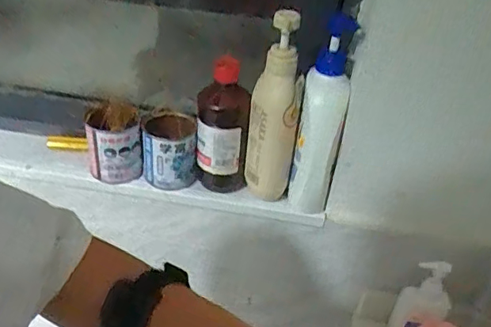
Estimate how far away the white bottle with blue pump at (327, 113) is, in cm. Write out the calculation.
Edge pixels: (339, 12), (308, 213)
True span ~ 25.5 cm
Apparent span = sqrt((339 - 308)**2 + (213 - 12)**2) = 203 px
Focal length ~ 500 px
Depth = focal length * true span / apparent span = 500 * 25.5 / 203 = 62.8 cm
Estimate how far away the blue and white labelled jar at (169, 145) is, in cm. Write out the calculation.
Edge pixels: (168, 110), (168, 190)
True span ~ 11.0 cm
Apparent span = 190 - 110 = 80 px
Depth = focal length * true span / apparent span = 500 * 11.0 / 80 = 68.8 cm
